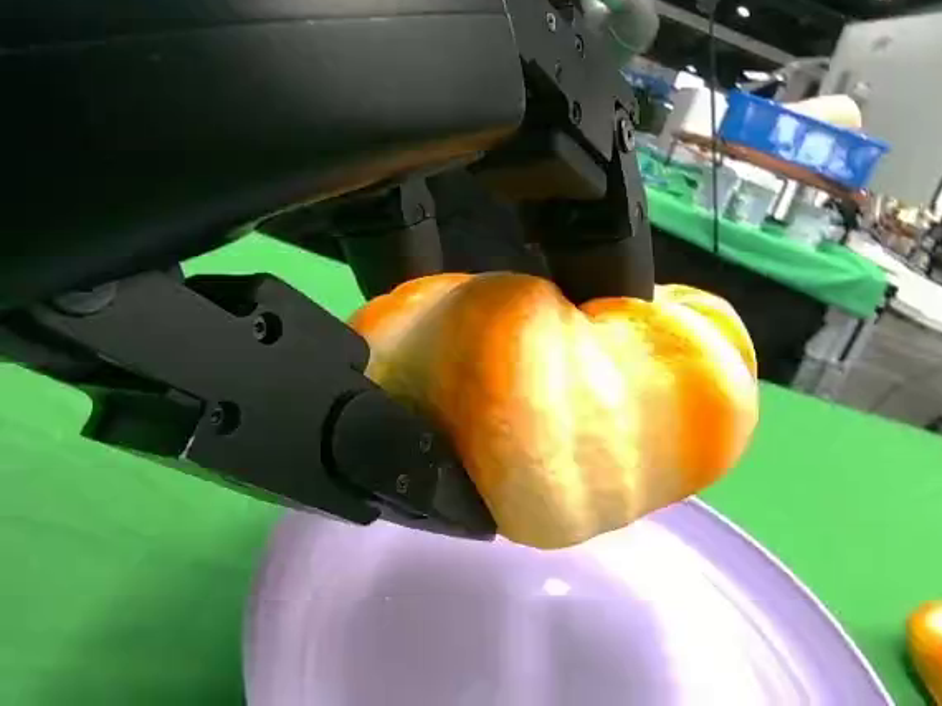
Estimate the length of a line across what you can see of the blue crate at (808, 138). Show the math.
Real size ≈ 6.9 cm
Edges: (791, 164), (810, 117)
Size in pixels = √((810 − 791)² + (164 − 117)²) = 51 px
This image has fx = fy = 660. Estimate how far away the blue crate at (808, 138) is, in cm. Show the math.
Depth = focal length × real size / size in pixels = 660 × 6.9 / 51 = 89.3 cm
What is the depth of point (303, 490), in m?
0.089
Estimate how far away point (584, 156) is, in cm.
12.4
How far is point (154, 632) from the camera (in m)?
0.169
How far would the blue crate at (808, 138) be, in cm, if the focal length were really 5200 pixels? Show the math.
Depth = focal length × real size / size in pixels = 5200 × 6.9 / 51 = 703.5 cm
